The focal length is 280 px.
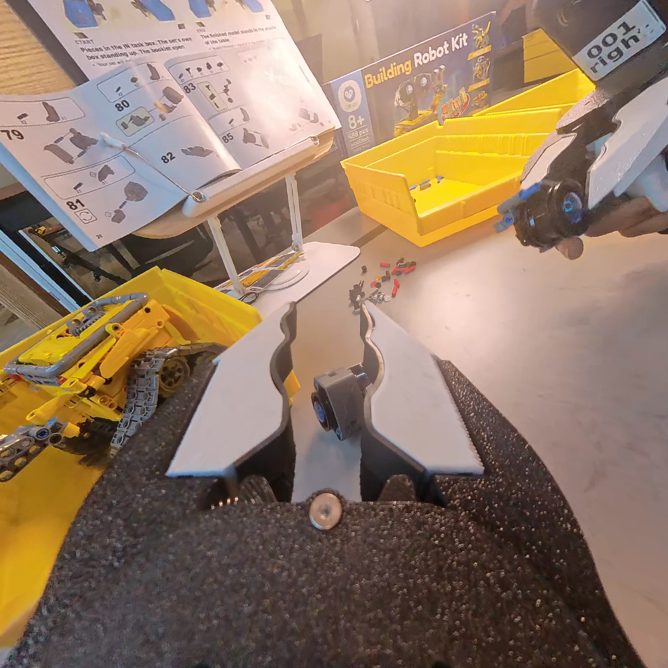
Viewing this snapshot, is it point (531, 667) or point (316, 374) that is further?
point (316, 374)

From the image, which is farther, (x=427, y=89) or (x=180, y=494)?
(x=427, y=89)

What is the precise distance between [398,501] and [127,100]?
0.40 metres

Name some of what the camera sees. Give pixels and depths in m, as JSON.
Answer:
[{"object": "yellow tracked model", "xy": [90, 362], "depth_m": 0.204}, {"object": "grey block", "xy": [339, 401], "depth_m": 0.198}, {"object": "yellow bin", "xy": [217, 303], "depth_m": 0.259}, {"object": "open instruction booklet", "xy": [144, 126], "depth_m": 0.277}]

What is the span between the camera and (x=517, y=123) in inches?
15.63

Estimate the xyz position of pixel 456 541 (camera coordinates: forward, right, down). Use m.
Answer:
(0.048, 0.021, 0.036)

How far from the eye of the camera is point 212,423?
0.07m

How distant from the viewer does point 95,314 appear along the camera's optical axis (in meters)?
0.25

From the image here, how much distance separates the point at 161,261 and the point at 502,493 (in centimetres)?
229.9

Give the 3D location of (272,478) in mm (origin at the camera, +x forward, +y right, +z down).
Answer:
(75, -17, 39)

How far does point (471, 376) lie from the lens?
0.22 meters

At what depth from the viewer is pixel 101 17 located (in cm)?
27.6

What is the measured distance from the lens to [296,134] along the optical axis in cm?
37.4

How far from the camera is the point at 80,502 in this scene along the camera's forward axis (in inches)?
9.72

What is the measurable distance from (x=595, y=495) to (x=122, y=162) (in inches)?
17.39

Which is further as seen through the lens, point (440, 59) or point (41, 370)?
point (440, 59)

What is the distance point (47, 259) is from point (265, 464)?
201.3cm

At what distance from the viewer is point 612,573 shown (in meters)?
0.13
